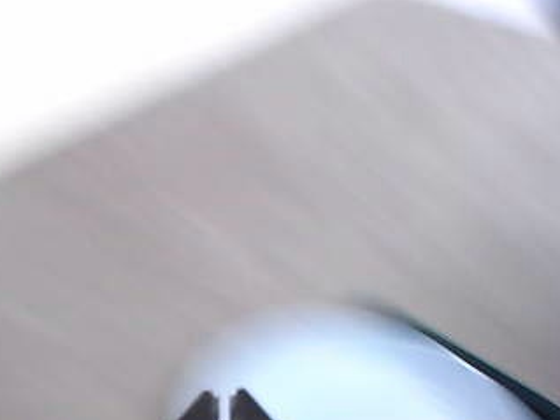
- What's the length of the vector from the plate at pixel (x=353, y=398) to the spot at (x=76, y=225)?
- 286mm
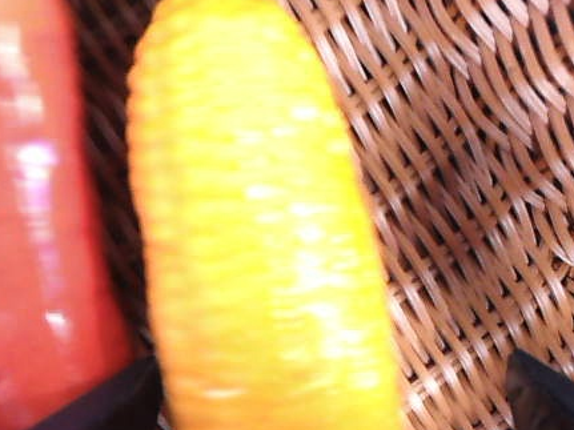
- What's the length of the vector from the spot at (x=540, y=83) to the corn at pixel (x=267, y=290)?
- 81mm
